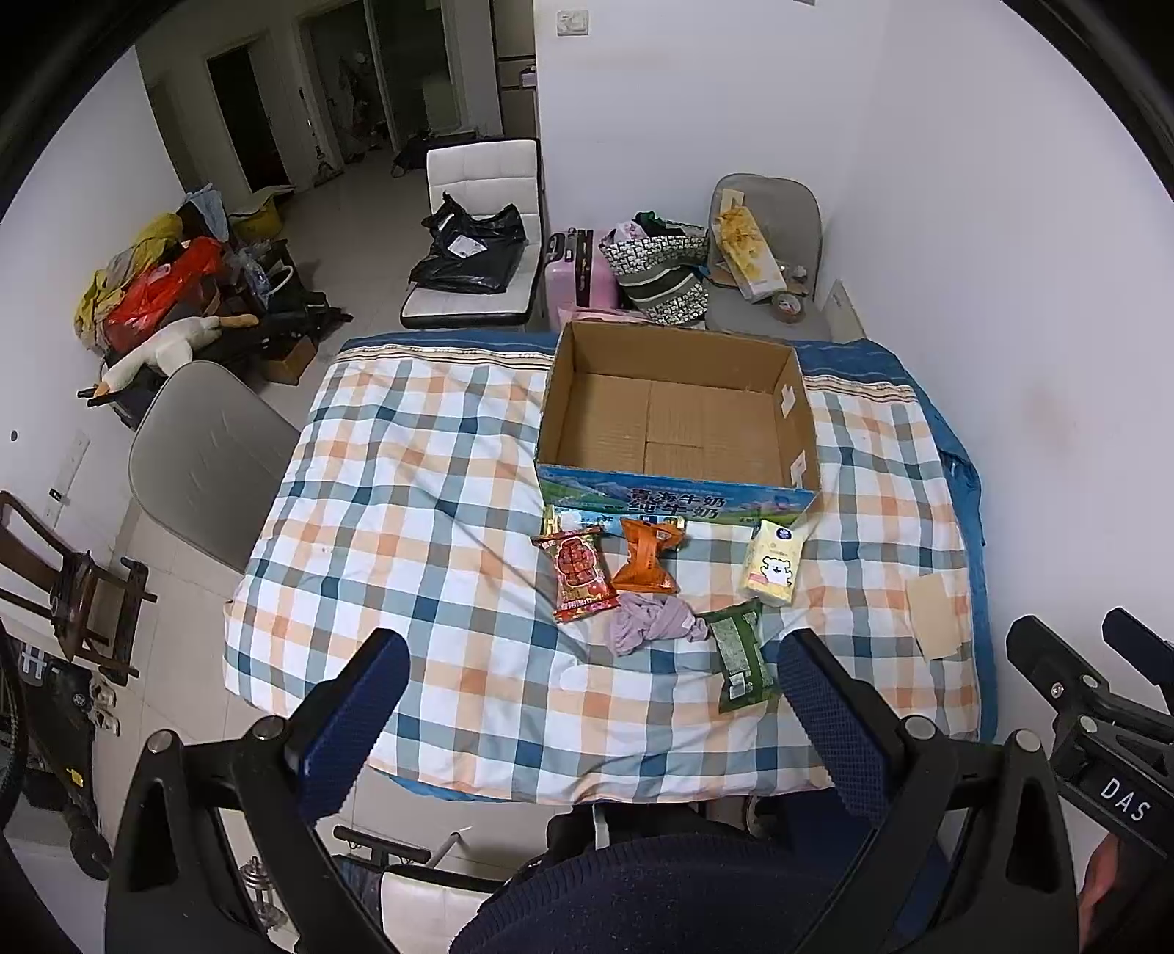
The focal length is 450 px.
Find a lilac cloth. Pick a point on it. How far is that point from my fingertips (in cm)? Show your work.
Where the fingertips would meet: pixel (591, 618), depth ≈ 13.1 cm
Lilac cloth: pixel (646, 617), depth ≈ 47.5 cm
Ahead = object depth − fingertip depth = 47.5 − 13.1 = 34.4 cm
Right of the fingertips ≈ 5.9 cm
Down from the fingertips ≈ 9.1 cm
Total distance = √(ahead² + right² + down²) = √(34.4² + 5.9² + 9.1²) = 36.1 cm
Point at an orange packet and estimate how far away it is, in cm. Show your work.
Position in the image: (642, 574)
Opposite edges: (644, 592), (652, 524)
Size in the image = √((652 − 644)² + (592 − 524)²) = 68 px
True size ≈ 7.9 cm
Depth = focal length × true size / size in the image = 450 × 7.9 / 68 = 52.3 cm
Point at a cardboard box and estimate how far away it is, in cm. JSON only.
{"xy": [698, 425], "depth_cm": 62.7}
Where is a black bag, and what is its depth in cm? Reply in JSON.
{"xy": [475, 256], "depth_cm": 126.6}
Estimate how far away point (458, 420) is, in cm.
63.8
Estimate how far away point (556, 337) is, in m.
0.719
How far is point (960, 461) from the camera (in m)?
0.588
